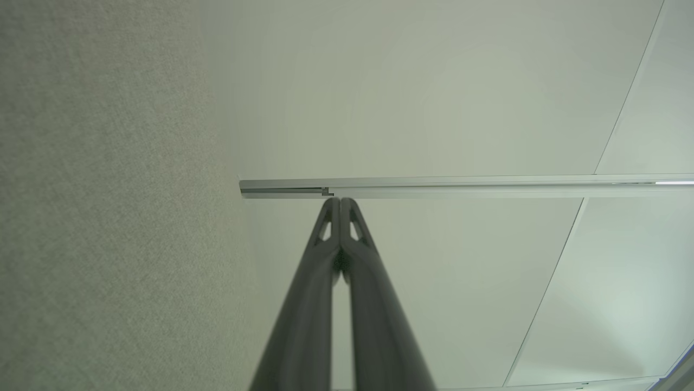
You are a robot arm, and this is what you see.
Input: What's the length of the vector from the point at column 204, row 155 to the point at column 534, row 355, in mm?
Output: 1257 millimeters
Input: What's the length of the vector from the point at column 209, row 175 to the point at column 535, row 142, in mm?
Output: 721 millimeters
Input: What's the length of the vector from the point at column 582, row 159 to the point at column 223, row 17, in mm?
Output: 917 millimeters
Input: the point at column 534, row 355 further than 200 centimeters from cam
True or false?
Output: False
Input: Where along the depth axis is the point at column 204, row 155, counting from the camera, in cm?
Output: 30.5 centimeters
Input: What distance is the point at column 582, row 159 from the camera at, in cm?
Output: 66.8 centimeters
